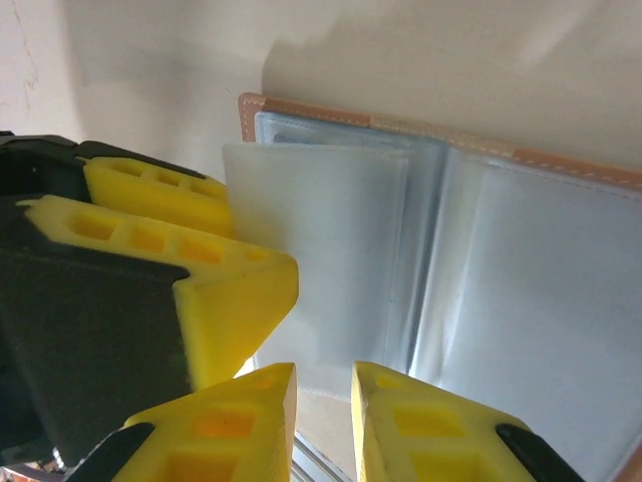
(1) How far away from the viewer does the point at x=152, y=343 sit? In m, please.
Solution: 0.081 meters, roughly.
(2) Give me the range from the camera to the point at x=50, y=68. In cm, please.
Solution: Roughly 29.0 centimeters from the viewpoint.
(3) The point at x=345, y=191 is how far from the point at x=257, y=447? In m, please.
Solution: ~0.070 meters
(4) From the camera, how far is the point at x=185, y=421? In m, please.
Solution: It's 0.065 meters away.
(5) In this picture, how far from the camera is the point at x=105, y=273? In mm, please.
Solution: Close to 72 millimeters.
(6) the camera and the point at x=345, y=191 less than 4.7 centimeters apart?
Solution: Nope.
